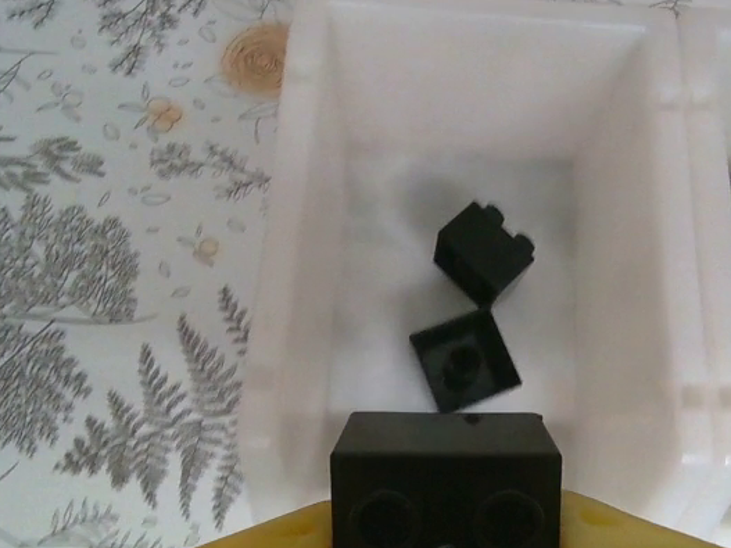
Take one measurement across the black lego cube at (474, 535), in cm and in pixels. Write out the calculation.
Real size ≈ 3.1 cm
Edges: (333, 535), (558, 535)
Apparent size = 558 - 333 = 225 px
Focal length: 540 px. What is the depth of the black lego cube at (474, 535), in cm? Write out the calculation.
Distance from the camera = focal length · real size / apparent size = 540 · 3.1 / 225 = 7.4 cm
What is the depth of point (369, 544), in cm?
7.6
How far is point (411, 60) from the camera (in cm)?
18.1
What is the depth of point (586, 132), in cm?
21.5
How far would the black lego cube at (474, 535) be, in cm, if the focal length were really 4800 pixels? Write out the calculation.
Distance from the camera = focal length · real size / apparent size = 4800 · 3.1 / 225 = 66.1 cm
